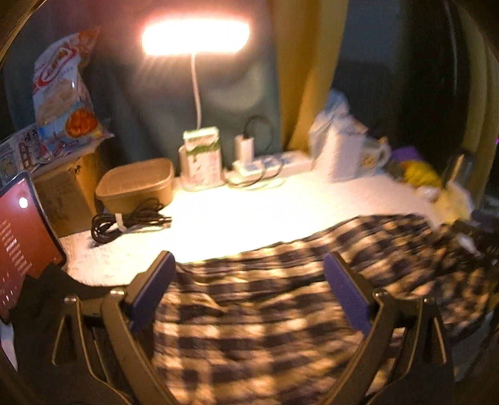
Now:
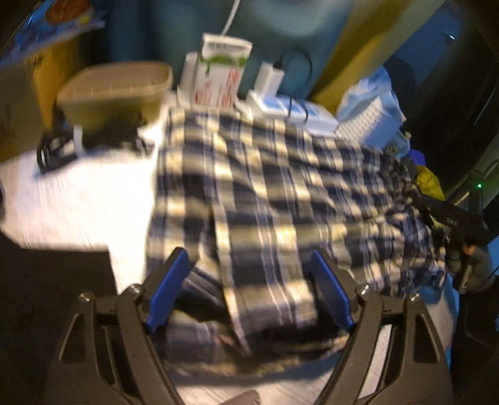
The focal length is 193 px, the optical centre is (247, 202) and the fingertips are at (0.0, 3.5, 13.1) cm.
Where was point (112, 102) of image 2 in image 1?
[136, 193]
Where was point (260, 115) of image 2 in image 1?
[243, 180]
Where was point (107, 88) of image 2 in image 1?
[130, 183]
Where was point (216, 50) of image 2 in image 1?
[195, 142]
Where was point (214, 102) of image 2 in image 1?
[207, 180]
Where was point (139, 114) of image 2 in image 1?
[157, 199]
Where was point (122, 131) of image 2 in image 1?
[147, 213]
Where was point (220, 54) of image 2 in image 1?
[198, 145]
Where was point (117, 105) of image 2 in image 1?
[140, 194]
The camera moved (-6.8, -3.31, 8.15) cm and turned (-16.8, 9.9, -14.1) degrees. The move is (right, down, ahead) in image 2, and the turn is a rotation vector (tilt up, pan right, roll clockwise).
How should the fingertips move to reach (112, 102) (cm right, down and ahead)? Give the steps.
In image 1: (136, 193)
Lens distortion: too large to triangulate
Estimated depth ≈ 15.5 cm
Right of the camera ≈ -15.2 cm
Down from the camera ≈ -11.2 cm
Offset = (right, down, depth) − fingertips = (-15.2, -11.2, 15.5) − (0.0, 3.5, 13.1) = (-15.2, -14.7, 2.4) cm
If I closed now, would that point be between the fingertips? no
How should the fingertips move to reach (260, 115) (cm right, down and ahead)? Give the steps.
In image 1: (243, 180)
Lens distortion: small
Corrected for the turn = (243, 180) rotated by (16.8, -9.9, 14.1) degrees = (221, 114)
Disparity in x = 221 − 260 = -39 px
Pixels from centre = 221 − 247 = -26 px
Depth = (focal length × move right − pixels from centre × move ahead) / disparity = (193 × (-6.8) − (-26) × 8.15) / (-39) = (-1312.4 − (-211.9)) / (-39) = -1100.5 / (-39) = 28.2 cm
Right of the camera ≈ 2.1 cm
Down from the camera ≈ -13.8 cm
Offset = (right, down, depth) − fingertips = (2.1, -13.8, 28.2) − (0.0, 3.5, 13.1) = (2.1, -17.3, 15.1) cm
If I closed now, would that point be between the fingertips? no
